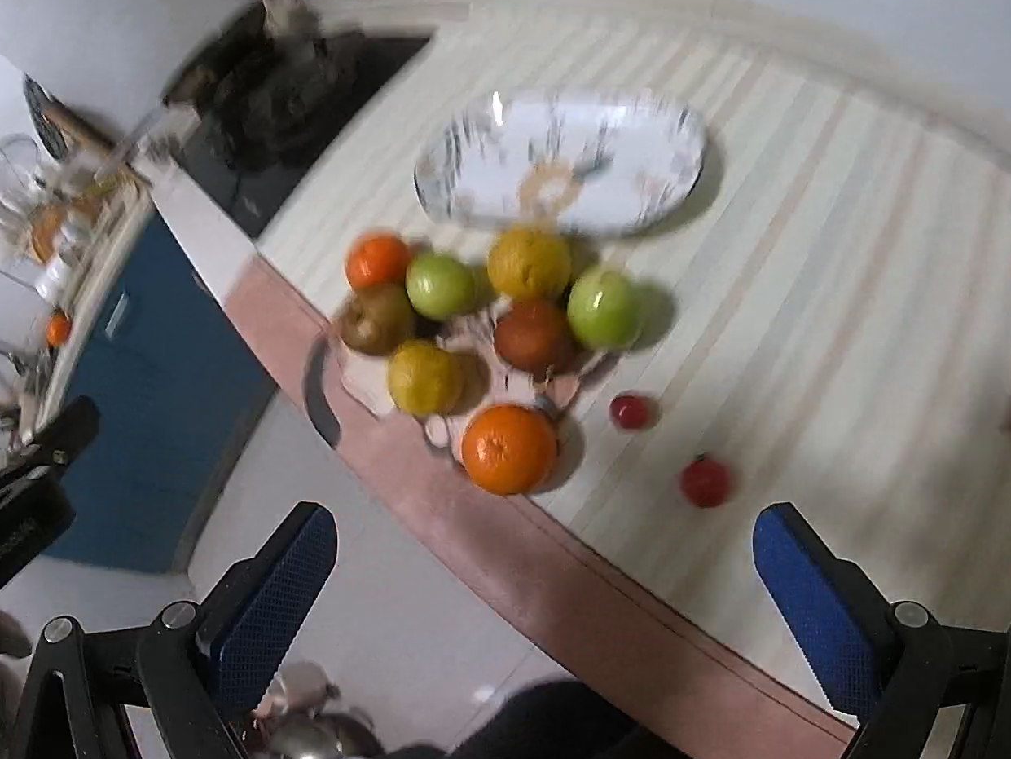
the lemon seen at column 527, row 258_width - 6.2cm
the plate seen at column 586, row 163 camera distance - 42.7cm
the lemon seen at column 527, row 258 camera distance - 35.4cm
